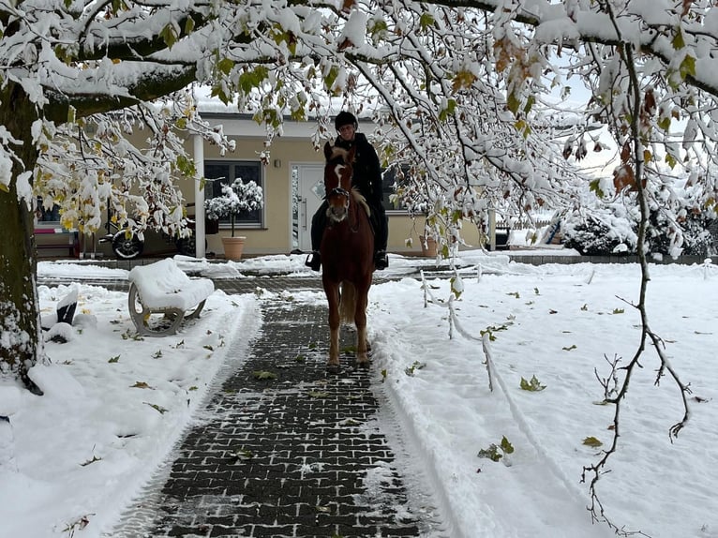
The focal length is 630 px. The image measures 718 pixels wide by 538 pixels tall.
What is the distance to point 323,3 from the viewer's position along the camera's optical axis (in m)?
4.00

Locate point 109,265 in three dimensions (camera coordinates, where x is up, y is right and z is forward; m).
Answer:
(0.08, -6.39, 16.09)

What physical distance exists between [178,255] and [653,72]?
15.5 meters

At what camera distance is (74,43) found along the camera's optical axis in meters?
3.25

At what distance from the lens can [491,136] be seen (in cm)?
546

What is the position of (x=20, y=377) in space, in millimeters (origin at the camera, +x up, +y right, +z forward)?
(-835, -2615, 4852)

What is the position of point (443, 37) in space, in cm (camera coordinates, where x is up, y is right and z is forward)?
(207, 76, 561)

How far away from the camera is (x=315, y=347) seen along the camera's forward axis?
772cm

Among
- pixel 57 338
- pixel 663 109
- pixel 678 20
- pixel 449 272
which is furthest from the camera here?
pixel 449 272

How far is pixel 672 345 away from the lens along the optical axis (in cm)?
684

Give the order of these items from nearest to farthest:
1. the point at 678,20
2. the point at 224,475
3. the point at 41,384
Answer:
1. the point at 678,20
2. the point at 224,475
3. the point at 41,384

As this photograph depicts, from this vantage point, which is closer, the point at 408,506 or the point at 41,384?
the point at 408,506

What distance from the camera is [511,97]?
243 centimetres

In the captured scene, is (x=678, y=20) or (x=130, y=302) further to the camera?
(x=130, y=302)

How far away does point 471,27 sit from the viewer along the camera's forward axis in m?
7.12

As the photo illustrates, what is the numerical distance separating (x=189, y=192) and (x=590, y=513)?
57.9 feet

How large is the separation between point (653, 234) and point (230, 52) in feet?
46.6

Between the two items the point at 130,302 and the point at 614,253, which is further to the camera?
the point at 614,253

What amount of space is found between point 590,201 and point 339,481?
753 centimetres

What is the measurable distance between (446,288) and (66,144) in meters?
7.22

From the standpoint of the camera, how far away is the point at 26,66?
3537mm

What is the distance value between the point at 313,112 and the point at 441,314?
25.8 ft

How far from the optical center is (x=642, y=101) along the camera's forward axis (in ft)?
9.11
